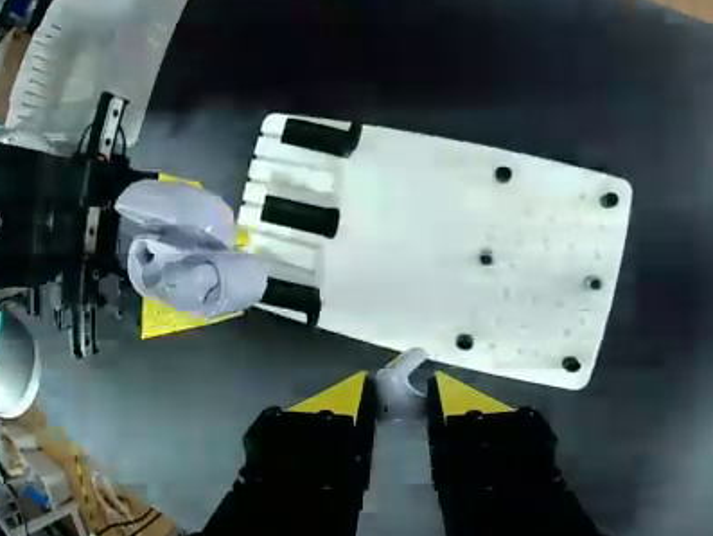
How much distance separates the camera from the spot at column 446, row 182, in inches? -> 10.2 in.
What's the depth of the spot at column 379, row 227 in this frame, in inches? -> 10.8 in.
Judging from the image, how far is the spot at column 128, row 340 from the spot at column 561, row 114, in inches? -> 18.7 in.
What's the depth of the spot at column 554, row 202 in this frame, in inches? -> 9.3 in.
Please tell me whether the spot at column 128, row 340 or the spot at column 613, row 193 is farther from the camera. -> The spot at column 128, row 340.
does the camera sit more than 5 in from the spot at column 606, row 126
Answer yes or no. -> Yes.
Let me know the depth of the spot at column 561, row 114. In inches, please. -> 9.4 in.
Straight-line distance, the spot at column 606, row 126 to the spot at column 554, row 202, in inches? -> 3.1 in.
